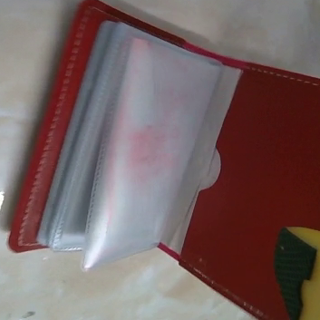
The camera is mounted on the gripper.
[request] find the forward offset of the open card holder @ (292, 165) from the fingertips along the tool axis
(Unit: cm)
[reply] Around 5.3 cm to go.
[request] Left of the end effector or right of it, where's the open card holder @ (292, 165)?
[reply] From what I can see, right.
